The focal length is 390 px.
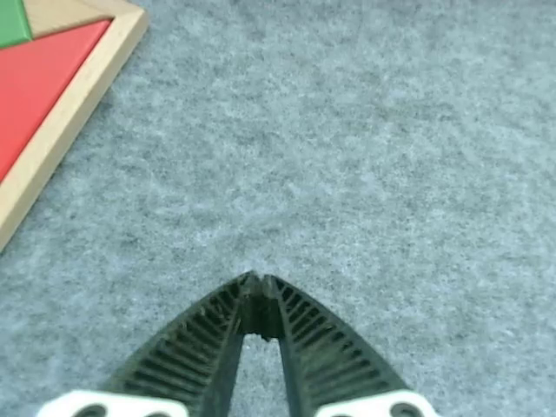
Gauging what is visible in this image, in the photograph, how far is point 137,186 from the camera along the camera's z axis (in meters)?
0.16

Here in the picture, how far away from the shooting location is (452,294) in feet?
0.49

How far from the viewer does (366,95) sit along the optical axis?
176mm

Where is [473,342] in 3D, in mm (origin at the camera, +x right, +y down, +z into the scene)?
(68, 49, 145)

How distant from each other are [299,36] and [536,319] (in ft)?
0.51

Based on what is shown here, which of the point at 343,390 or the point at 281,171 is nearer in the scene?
the point at 343,390

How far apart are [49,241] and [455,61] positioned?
0.19m

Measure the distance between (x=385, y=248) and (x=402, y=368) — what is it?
0.04 m

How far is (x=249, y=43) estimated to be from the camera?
18.2 cm

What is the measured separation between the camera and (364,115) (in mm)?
173

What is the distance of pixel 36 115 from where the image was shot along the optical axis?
0.15m

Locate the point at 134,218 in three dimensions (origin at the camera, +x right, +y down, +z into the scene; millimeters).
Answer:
(-60, 4, 154)

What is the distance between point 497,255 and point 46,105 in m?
0.19

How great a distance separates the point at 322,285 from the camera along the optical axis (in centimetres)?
14.9

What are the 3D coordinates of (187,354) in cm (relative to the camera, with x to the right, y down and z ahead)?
(-2.3, 3.3, 9.0)

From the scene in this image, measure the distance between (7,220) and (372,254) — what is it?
0.446ft

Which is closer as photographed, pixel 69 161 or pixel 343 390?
pixel 343 390

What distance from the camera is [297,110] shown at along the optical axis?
172 millimetres

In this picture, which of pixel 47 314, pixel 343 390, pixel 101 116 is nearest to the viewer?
pixel 343 390

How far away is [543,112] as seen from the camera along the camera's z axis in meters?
0.18

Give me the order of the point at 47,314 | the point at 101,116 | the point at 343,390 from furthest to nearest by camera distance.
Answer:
the point at 101,116
the point at 47,314
the point at 343,390

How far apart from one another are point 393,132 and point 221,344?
11.9cm

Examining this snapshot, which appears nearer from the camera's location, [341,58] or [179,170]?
[179,170]
